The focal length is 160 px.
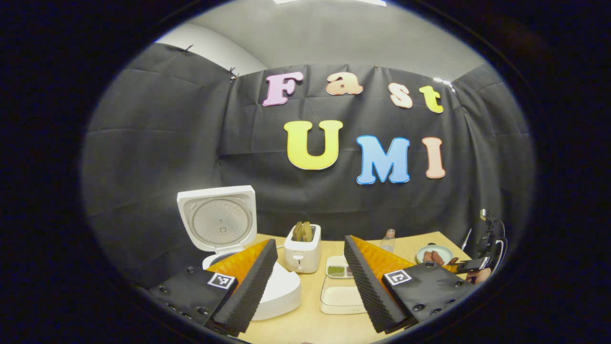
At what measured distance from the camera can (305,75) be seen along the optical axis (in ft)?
2.94

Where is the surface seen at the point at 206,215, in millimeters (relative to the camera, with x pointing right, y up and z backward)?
(-314, -148, -389)

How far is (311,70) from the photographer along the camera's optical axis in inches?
34.86

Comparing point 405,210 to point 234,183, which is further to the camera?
point 234,183

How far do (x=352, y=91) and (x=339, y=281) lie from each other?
1.20m

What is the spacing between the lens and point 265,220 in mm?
1031

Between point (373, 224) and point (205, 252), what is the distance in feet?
3.99

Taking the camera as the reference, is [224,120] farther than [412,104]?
Yes

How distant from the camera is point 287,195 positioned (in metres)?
0.98

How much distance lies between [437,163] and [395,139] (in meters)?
0.37

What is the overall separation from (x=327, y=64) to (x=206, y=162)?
121.2cm

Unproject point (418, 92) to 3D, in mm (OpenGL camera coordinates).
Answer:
(822, 678, -730)

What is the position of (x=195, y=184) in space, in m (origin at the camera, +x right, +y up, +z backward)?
(-0.737, -0.075, -0.823)

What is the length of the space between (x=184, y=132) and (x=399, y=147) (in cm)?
137.1

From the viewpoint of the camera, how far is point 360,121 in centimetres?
86.9

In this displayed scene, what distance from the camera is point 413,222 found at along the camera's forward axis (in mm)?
808

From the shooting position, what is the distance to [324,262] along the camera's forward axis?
0.61m

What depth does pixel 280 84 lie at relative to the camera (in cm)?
94.2

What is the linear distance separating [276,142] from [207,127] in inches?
21.59

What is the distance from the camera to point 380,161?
2.786ft
